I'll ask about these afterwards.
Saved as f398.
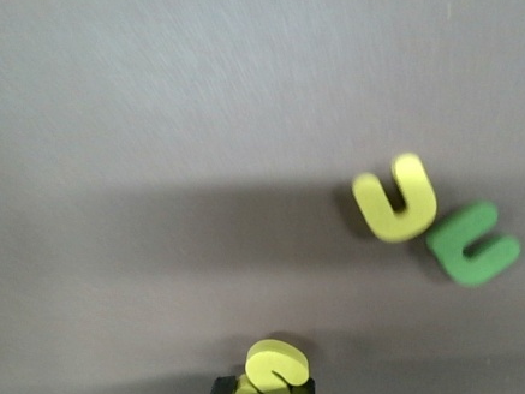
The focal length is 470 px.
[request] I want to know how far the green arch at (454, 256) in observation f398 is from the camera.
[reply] Roughly 14.9 cm from the viewpoint.
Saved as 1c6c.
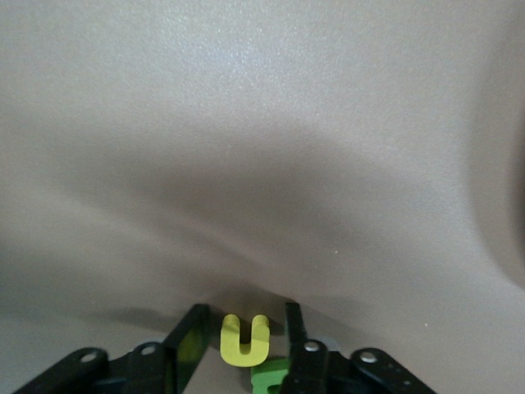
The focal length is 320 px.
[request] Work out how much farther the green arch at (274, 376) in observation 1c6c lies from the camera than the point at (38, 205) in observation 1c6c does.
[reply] 2.2 cm.
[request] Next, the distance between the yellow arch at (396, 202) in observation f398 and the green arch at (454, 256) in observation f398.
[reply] roughly 2.6 cm
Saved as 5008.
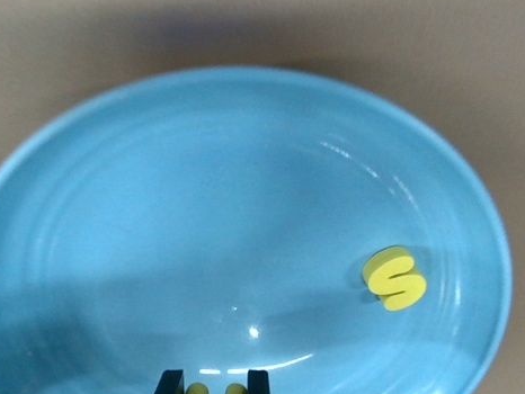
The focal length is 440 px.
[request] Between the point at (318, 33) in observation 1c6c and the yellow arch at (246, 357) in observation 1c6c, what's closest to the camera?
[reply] Looks like the point at (318, 33) in observation 1c6c.
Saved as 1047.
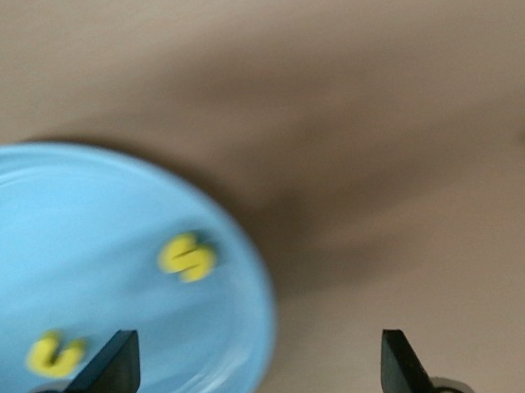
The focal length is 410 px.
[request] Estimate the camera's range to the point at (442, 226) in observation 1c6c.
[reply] The camera is 14.7 cm from the point at (442, 226) in observation 1c6c.
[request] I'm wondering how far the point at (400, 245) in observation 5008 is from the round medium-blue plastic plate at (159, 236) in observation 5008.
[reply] roughly 9.1 cm
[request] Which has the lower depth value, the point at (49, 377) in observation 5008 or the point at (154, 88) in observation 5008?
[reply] Looks like the point at (154, 88) in observation 5008.
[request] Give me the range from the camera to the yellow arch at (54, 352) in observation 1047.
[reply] It's 23.3 cm away.
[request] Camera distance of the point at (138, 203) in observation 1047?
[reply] The point at (138, 203) in observation 1047 sits about 20.3 cm away.
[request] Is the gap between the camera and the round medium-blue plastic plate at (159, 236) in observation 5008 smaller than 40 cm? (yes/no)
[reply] yes
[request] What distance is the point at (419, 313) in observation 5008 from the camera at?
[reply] Depth: 17.8 cm.
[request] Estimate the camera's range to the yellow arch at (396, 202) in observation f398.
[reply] Its depth is about 15.4 cm.
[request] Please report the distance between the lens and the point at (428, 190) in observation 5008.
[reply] Around 14.9 cm.
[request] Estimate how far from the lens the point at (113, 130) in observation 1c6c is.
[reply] Its depth is about 12.8 cm.
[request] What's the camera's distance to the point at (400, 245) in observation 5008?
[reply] 16.7 cm from the camera.
